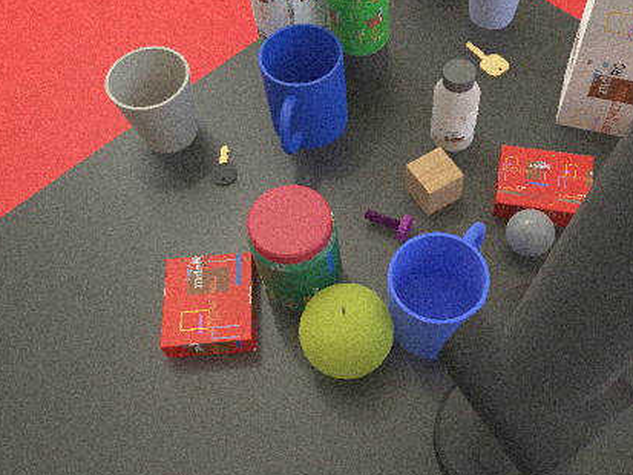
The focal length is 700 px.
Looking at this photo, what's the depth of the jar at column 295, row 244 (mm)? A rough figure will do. 540
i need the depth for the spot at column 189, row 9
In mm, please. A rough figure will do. 1697
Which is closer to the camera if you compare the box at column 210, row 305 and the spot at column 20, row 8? box at column 210, row 305
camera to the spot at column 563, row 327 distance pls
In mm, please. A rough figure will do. 320
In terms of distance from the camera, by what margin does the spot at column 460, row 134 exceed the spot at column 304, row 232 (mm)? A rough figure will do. 125
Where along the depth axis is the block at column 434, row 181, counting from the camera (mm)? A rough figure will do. 632
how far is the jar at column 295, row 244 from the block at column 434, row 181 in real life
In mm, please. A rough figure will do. 165
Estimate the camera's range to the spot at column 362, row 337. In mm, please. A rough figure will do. 537
